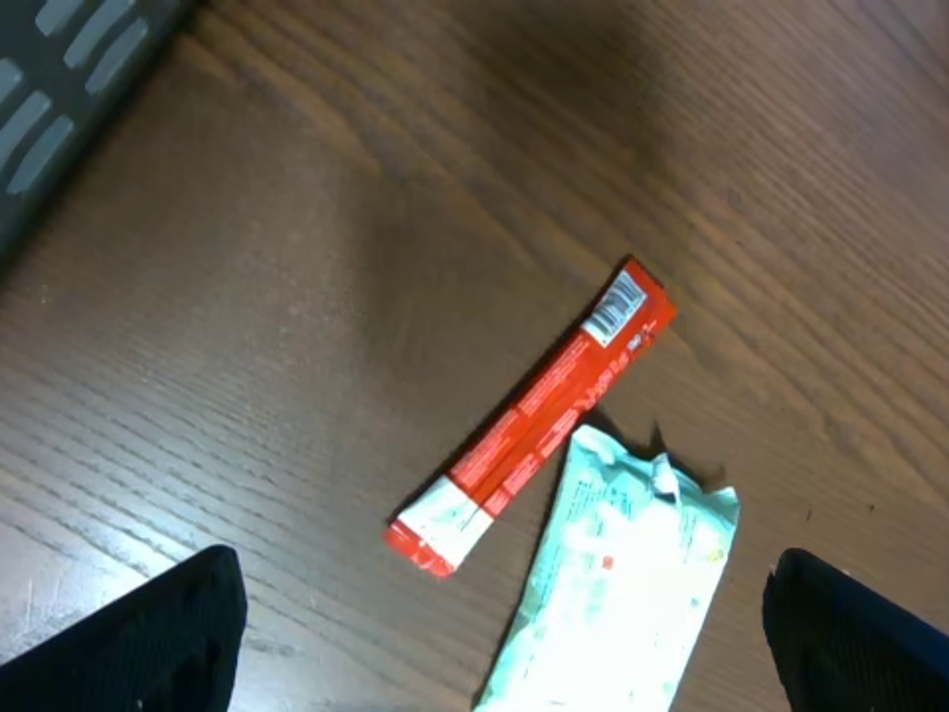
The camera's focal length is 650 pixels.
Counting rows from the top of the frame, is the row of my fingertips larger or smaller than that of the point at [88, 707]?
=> smaller
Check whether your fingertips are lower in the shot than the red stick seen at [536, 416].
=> yes
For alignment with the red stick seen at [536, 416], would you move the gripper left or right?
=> right
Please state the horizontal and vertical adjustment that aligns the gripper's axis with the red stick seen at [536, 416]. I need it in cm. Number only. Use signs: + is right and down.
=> (1.5, 6.5)
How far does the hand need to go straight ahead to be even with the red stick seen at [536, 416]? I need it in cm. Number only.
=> 15.5
